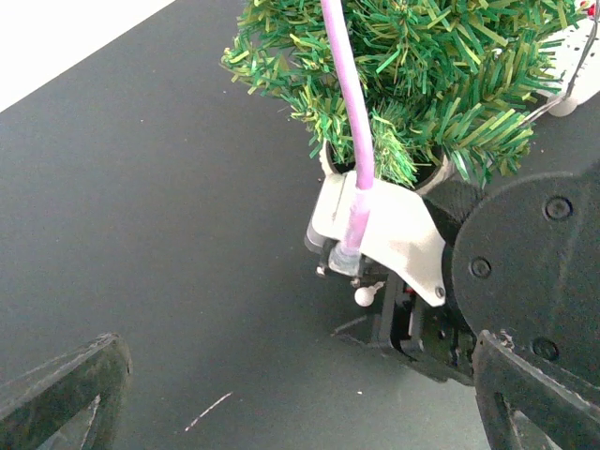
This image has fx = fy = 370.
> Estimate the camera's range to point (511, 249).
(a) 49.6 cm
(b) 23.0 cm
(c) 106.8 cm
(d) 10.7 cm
(d) 10.7 cm
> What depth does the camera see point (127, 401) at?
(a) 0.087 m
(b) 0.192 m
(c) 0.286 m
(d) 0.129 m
(c) 0.286 m
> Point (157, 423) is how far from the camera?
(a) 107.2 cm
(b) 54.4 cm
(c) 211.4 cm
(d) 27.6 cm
(d) 27.6 cm
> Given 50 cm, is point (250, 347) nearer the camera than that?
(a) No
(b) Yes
(b) Yes
